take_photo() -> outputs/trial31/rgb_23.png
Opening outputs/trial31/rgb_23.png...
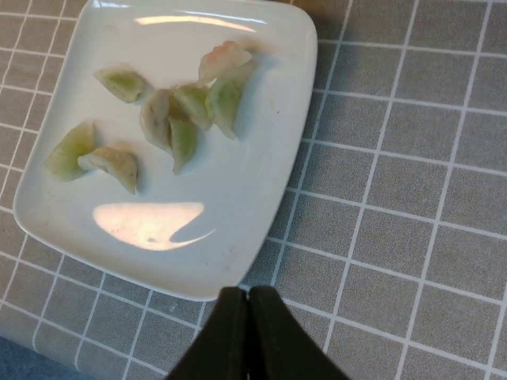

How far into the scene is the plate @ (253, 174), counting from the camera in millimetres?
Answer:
360
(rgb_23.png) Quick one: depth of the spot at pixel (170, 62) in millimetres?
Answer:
412
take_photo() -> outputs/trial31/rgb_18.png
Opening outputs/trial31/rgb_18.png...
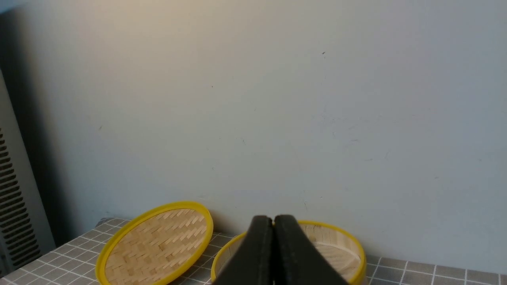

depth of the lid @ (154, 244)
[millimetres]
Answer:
856
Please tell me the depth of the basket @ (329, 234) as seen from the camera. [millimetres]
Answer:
701
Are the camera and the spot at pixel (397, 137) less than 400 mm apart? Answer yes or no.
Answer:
no
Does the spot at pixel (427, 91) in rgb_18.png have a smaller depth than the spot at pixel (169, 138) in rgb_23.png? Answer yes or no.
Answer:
no
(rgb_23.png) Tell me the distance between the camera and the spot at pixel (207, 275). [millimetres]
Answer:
351
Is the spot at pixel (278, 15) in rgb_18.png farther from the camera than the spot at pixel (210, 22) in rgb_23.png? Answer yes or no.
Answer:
yes
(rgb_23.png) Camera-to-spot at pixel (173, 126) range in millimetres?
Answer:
375
